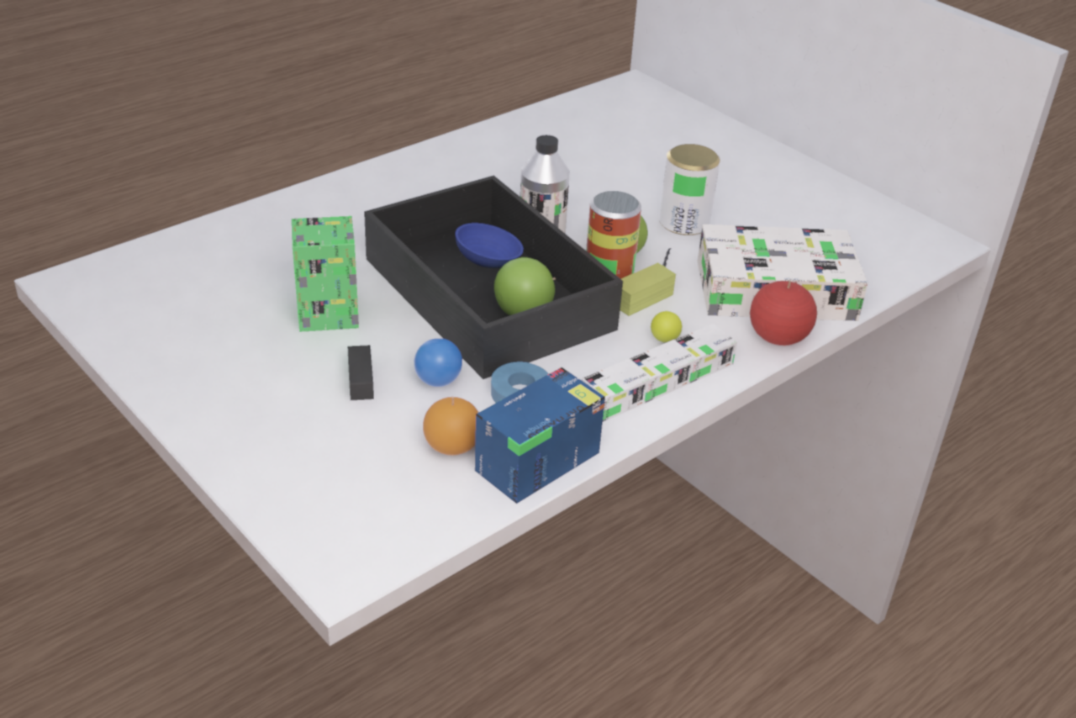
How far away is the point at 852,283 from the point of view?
1584 millimetres

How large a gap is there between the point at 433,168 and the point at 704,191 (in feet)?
1.388

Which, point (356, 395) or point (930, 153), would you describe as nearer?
point (356, 395)

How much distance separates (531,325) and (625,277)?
0.656 feet

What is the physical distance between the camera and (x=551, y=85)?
3.970 m

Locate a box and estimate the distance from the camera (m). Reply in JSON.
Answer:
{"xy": [538, 434], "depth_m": 1.286}

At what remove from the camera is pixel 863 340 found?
2.029 meters

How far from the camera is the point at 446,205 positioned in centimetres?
169.9

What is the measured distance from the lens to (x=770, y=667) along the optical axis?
2.167 metres

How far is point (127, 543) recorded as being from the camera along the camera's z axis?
2.326m

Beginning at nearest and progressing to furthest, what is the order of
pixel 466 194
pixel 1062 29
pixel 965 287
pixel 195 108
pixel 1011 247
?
pixel 466 194 → pixel 965 287 → pixel 1011 247 → pixel 195 108 → pixel 1062 29

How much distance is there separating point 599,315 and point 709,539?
0.985m

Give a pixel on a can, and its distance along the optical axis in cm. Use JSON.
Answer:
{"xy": [688, 188], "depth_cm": 171.8}

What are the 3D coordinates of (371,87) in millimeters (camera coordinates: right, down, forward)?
(-517, -844, 3894)

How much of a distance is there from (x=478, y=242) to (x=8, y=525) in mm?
1255

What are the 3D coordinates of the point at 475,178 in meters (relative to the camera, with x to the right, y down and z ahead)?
(-0.094, -0.269, 1.868)

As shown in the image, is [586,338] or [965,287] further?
[965,287]

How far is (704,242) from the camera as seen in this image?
5.453 feet

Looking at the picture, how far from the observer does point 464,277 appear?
165.2cm
